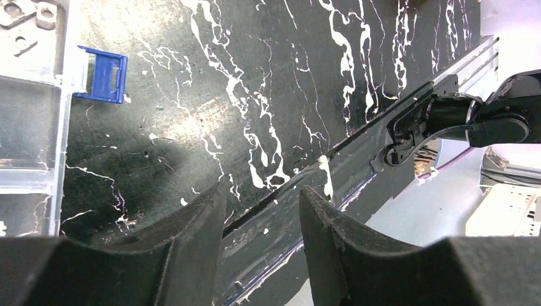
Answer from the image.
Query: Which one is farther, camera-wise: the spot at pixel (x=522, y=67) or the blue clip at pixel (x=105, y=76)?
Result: spot at pixel (x=522, y=67)
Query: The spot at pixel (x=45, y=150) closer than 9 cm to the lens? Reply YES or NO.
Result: NO
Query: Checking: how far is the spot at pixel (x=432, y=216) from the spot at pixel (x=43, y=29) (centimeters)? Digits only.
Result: 58.3
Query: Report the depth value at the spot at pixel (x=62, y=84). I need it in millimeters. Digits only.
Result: 128
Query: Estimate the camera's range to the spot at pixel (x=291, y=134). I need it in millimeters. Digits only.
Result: 268
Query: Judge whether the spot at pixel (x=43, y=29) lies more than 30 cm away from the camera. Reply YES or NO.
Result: NO
